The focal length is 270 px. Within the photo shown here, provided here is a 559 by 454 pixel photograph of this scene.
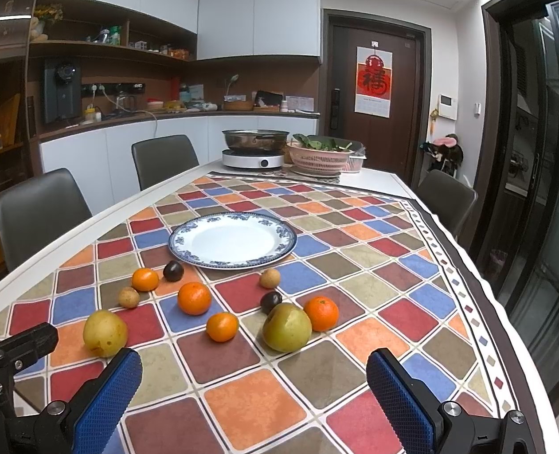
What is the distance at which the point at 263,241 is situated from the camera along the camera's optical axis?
47.1 centimetres

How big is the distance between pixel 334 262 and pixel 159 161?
918 mm

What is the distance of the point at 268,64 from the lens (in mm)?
2120

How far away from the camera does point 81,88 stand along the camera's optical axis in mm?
1181

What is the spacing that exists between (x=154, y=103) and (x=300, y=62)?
1.227 meters

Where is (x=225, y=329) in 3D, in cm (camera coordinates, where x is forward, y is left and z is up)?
(25.1, 5.3, -10.0)

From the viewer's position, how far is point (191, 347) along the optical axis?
0.248 m

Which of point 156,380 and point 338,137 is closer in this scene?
point 156,380

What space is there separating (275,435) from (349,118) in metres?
2.570

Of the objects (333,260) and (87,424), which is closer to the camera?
(87,424)

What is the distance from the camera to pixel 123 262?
388 mm

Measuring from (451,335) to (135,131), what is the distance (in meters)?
1.575

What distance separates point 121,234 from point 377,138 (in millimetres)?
2410

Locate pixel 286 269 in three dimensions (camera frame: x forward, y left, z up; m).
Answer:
(0.399, -0.010, -0.063)

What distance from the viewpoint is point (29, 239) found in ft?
2.033

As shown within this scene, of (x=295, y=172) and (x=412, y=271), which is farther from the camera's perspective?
(x=295, y=172)

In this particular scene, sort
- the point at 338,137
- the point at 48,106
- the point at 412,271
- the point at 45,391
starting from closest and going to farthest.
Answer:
the point at 45,391
the point at 412,271
the point at 48,106
the point at 338,137

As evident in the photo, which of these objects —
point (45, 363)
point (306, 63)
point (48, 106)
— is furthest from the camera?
point (306, 63)

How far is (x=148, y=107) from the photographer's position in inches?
66.41

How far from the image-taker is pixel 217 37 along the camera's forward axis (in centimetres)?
183.4

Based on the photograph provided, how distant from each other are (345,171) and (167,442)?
3.646 feet

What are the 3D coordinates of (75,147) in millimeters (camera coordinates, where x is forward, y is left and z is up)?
(909, 862, 388)

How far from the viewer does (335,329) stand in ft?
0.947
